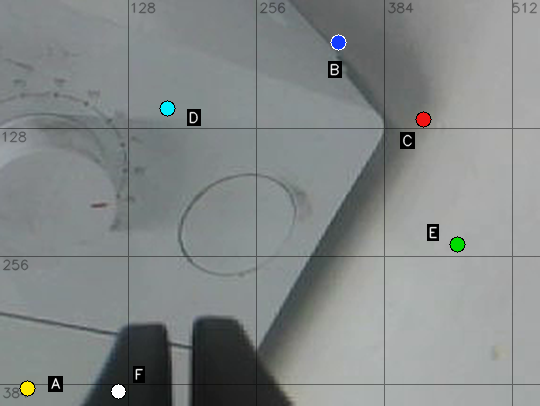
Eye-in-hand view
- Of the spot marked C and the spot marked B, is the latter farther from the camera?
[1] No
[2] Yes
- 2
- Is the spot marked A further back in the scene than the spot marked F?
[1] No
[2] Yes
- 2
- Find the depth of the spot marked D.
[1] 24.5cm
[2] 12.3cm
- 1
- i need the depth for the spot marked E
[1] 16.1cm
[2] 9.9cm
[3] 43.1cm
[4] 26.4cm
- 4
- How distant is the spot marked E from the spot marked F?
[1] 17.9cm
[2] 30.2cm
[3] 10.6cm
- 1
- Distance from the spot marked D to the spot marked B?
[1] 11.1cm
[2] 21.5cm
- 1
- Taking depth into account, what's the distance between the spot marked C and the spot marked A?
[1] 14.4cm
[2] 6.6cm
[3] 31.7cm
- 1
